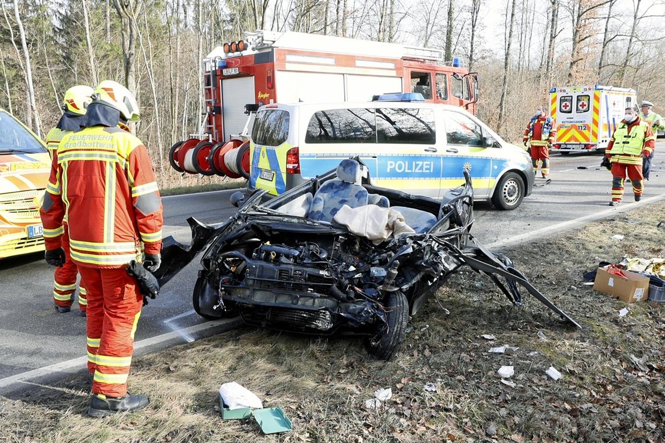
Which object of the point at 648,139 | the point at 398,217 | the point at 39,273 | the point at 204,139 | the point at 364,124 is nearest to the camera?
the point at 398,217

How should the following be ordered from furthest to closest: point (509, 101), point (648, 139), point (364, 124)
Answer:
1. point (509, 101)
2. point (648, 139)
3. point (364, 124)

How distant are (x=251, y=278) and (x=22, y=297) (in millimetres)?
2741

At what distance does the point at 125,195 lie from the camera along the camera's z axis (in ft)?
10.1

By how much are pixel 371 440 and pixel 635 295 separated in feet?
10.9

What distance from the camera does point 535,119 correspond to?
1323 cm

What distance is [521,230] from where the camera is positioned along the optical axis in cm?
802

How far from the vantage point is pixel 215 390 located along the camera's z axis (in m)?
3.43

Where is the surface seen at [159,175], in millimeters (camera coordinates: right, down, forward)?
(-5660, -1499, 17828)

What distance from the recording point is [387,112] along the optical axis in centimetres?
806

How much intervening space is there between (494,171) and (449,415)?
6.49 meters

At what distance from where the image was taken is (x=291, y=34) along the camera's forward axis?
1066 centimetres

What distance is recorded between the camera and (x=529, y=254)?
21.6 feet

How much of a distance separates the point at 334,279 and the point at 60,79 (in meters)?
26.2

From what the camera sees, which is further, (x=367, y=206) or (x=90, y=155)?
(x=367, y=206)

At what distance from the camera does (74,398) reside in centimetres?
334

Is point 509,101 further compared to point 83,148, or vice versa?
point 509,101

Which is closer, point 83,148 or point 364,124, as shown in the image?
point 83,148

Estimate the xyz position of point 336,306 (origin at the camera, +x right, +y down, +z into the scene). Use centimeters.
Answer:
(3, 58, 372)

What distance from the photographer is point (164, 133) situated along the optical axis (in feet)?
96.6

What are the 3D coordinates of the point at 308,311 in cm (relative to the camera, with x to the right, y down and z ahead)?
(-16, 62, 374)

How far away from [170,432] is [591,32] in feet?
112

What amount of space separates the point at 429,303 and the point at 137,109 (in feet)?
9.60
